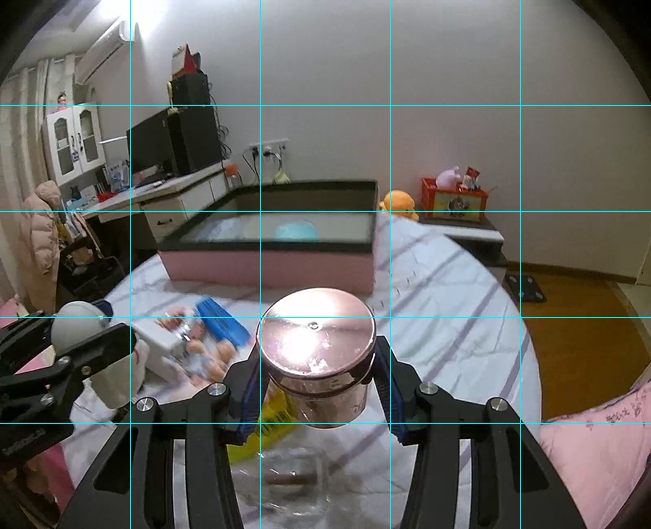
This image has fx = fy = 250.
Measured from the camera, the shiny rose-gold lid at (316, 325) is 8.9 cm away.
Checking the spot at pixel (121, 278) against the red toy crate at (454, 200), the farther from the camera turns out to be the spot at pixel (121, 278).
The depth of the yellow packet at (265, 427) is 13.2 cm.
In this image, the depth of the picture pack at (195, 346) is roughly 17.3 cm.
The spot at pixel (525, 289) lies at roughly 117.0 cm from the camera.
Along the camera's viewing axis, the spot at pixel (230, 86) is 105.6 cm out.
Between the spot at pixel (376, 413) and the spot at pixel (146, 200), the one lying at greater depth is the spot at pixel (146, 200).
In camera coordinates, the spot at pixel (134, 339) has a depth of 10.9 cm.
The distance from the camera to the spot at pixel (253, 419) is 7.4 cm.
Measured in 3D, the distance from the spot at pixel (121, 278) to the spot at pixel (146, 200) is 79.8 cm.
